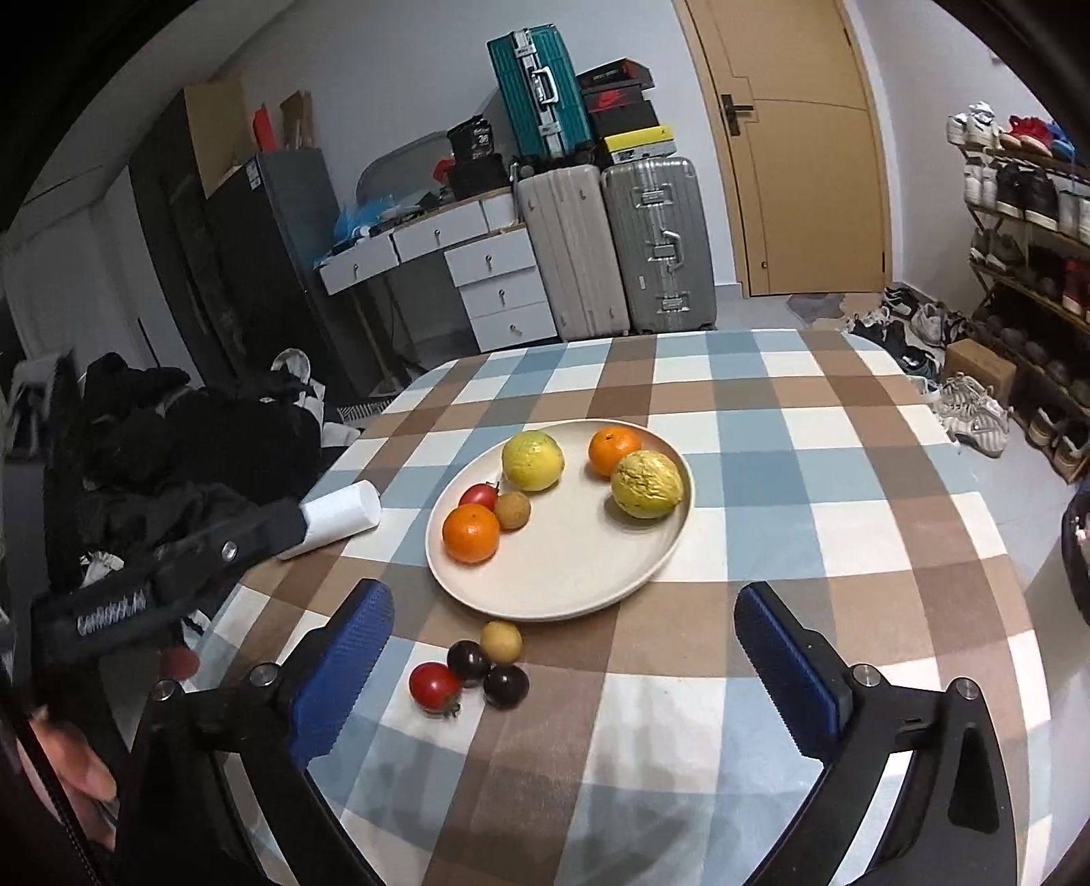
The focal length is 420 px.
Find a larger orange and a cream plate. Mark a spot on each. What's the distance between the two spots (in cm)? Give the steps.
Larger orange: pixel (471, 527), depth ≈ 28.4 cm
Cream plate: pixel (580, 555), depth ≈ 28.3 cm
Difference across the image ≈ 7.8 cm
Depth difference = 28.4 − 28.3 = 0.1 cm
Total distance = √(difference across the image² + depth difference²) = √(7.8² + 0.1²) = 7.8 cm
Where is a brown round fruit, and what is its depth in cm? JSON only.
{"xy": [512, 506], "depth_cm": 30.5}
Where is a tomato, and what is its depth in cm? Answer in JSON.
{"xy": [433, 684], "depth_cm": 20.2}
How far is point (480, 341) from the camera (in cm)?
171.3
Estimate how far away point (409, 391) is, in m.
0.62
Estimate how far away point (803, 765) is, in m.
0.14
